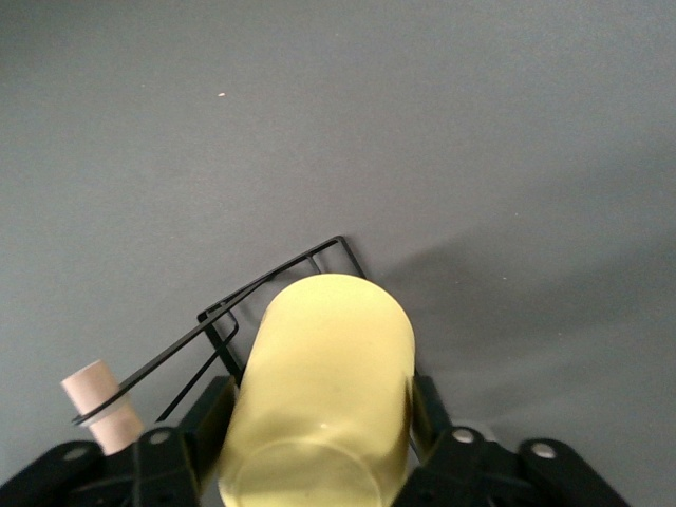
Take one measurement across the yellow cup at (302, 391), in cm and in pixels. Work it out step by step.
Actual size ≈ 6.1 cm
Edges: (240, 387), (411, 400)
Size in the image = sqrt((411 - 240)^2 + (400 - 387)^2) = 171 px
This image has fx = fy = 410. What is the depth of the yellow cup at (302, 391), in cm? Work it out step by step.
Depth = focal length * actual size / size in the image = 410 * 6.1 / 171 = 14.6 cm
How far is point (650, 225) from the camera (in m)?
0.257
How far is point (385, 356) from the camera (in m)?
0.149
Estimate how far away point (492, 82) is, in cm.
25.6
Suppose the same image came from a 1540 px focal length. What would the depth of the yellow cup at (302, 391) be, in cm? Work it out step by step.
Depth = focal length * actual size / size in the image = 1540 * 6.1 / 171 = 54.9 cm
